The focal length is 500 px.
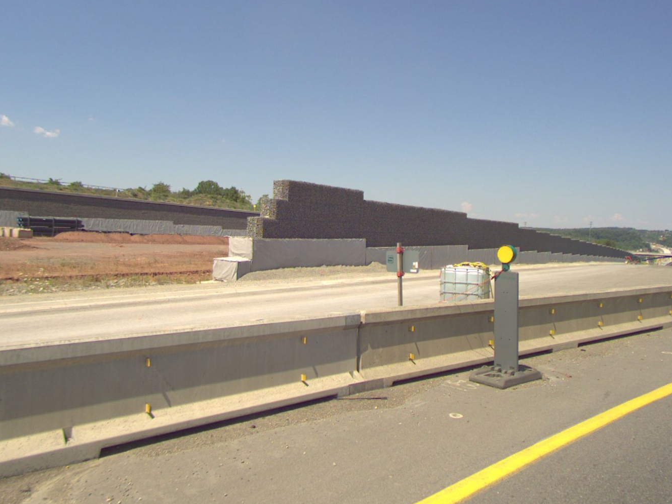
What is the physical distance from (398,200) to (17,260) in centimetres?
2484

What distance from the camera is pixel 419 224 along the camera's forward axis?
4032 centimetres

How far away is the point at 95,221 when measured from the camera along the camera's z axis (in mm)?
60249

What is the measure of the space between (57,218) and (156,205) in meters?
18.0

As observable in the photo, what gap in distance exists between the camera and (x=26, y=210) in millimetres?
53232

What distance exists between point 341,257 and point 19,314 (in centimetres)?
2173

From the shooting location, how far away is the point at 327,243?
2903 cm

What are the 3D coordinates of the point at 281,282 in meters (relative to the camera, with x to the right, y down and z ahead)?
(-2.11, 1.12, 19.11)

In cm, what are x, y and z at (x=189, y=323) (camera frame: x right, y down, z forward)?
(-285, 134, 957)

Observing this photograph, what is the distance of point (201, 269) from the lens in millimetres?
29695

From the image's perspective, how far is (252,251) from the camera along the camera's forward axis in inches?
932

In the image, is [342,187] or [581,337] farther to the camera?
[342,187]

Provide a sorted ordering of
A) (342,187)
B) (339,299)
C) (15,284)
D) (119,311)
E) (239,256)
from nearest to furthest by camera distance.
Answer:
(119,311)
(339,299)
(15,284)
(239,256)
(342,187)

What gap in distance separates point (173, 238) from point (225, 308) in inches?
2000

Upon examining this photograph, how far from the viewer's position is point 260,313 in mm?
11330

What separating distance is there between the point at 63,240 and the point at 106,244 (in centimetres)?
465

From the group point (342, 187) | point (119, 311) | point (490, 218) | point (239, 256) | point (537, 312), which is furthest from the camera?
point (490, 218)

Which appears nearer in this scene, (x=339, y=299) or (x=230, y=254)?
(x=339, y=299)

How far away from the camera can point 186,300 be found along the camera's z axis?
43.4 ft

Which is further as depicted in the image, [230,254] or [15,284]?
[230,254]

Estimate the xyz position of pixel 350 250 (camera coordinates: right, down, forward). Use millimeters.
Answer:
(831, -75, 31222)

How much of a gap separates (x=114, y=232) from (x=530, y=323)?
5391 cm

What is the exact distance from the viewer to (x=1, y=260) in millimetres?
25864
